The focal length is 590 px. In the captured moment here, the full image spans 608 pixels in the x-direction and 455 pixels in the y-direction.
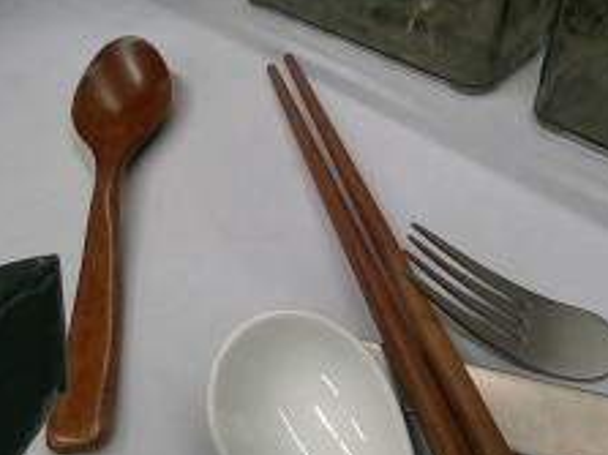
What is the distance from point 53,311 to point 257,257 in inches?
4.44

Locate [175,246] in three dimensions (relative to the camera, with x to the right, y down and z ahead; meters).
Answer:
(-0.043, 0.006, 0.196)

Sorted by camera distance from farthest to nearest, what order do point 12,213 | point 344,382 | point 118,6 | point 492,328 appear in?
point 118,6 > point 12,213 > point 492,328 > point 344,382

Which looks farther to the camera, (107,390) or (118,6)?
(118,6)

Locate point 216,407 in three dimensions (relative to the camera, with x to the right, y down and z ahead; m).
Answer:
(-0.020, 0.042, 0.136)

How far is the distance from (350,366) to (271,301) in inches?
1.70

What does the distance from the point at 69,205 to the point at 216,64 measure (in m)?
0.100

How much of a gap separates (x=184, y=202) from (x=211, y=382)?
8.8 cm

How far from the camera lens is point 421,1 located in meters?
0.227

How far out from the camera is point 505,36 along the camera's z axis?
0.223 m

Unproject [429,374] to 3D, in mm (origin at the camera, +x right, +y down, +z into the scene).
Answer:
(30, 35, 142)

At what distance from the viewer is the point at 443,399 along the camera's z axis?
13.8 centimetres

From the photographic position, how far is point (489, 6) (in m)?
0.212

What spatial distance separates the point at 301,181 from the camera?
0.213 meters

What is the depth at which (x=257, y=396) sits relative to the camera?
5.45 inches

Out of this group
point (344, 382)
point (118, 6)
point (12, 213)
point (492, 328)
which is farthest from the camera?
point (118, 6)

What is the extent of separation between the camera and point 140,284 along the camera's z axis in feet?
0.613

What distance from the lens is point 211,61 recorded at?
276 mm

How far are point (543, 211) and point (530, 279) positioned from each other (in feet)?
0.095

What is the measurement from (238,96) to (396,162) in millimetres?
80

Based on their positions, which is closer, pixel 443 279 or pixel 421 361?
pixel 421 361

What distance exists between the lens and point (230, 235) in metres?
0.198

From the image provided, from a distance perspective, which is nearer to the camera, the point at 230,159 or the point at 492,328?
the point at 492,328
